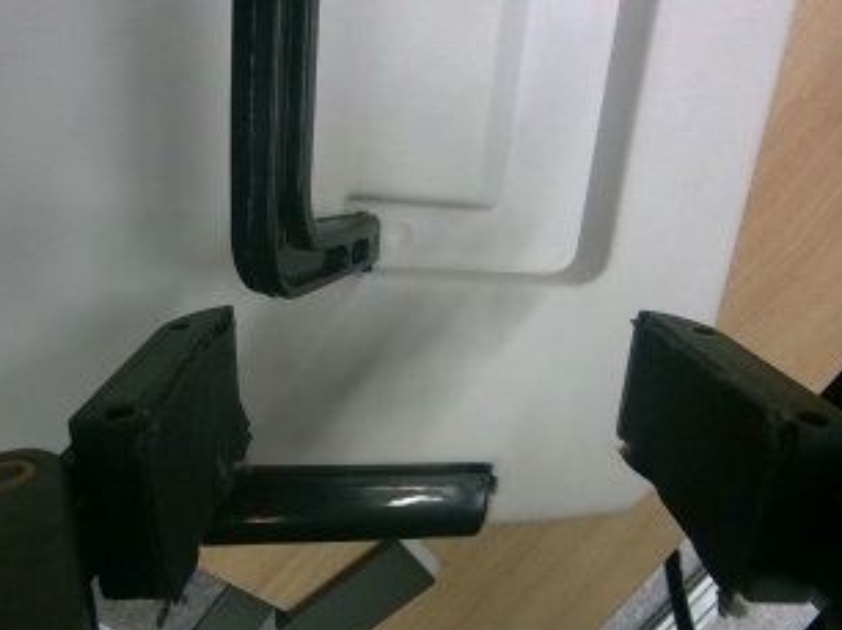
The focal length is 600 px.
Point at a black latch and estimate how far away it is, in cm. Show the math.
Pixel: (356, 502)
Endpoints: (349, 465), (351, 540)
Span in the image = sqrt((351 - 349)**2 + (540 - 465)**2) = 75 px
Physical span ~ 1.8 cm
Depth = focal length * physical span / span in the image = 600 * 1.8 / 75 = 14.4 cm
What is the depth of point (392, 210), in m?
0.123
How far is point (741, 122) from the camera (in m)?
0.128
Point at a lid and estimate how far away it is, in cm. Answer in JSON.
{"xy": [72, 207], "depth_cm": 11.2}
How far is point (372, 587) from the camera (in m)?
0.174
